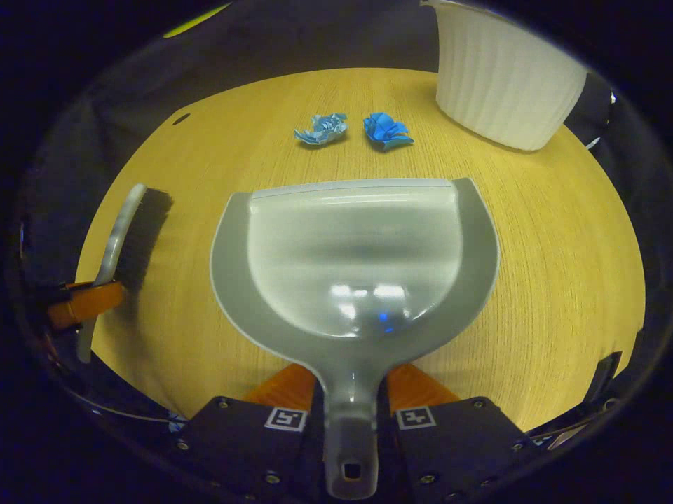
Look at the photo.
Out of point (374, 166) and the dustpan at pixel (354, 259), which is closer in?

the dustpan at pixel (354, 259)

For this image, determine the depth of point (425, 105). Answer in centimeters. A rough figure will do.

24 cm

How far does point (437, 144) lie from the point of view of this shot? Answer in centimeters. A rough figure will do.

20 cm

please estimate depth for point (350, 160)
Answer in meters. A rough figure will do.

0.21 m

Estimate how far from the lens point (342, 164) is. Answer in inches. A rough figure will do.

8 in

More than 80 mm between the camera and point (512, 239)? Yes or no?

yes

